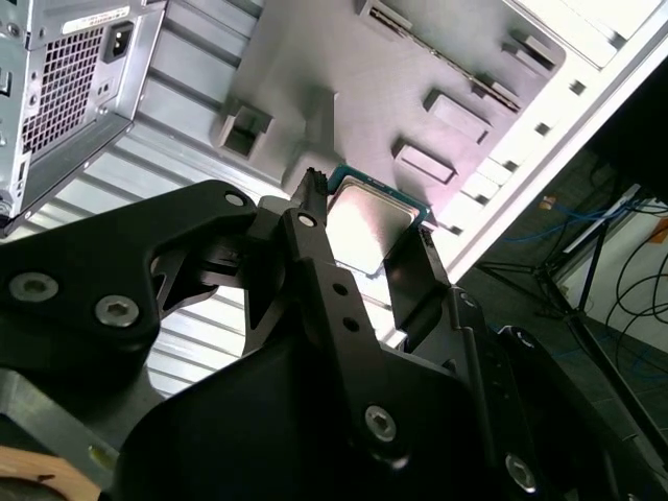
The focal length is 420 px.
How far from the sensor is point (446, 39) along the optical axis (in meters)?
0.308

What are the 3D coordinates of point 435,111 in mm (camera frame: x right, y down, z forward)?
(82, -109, 330)

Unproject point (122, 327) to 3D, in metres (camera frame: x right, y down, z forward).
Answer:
(-0.033, 0.013, 0.064)

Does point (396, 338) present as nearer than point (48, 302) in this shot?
No

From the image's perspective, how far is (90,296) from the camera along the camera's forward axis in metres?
0.066

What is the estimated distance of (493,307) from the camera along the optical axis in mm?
1636

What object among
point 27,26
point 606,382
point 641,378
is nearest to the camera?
point 27,26

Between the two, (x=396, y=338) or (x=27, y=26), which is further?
(x=396, y=338)

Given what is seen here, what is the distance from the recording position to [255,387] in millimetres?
69

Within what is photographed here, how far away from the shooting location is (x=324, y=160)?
0.216 meters

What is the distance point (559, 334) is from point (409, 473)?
6.332 feet

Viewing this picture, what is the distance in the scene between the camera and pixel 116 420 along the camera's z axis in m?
0.061

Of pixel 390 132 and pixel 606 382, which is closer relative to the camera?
pixel 390 132

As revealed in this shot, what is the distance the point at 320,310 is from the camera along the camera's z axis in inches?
3.24

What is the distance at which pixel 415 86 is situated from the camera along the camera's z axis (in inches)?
12.91

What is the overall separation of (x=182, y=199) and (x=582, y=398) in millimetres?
112

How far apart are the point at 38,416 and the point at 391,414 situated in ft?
0.180

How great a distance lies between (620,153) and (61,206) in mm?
1330

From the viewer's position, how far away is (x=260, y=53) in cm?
31.4

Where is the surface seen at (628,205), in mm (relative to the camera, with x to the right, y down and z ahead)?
(803, -114, 1108)

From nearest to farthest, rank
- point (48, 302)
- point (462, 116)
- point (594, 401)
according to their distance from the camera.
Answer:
point (48, 302) < point (462, 116) < point (594, 401)

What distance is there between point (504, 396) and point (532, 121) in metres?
0.330

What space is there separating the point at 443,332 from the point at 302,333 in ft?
0.153
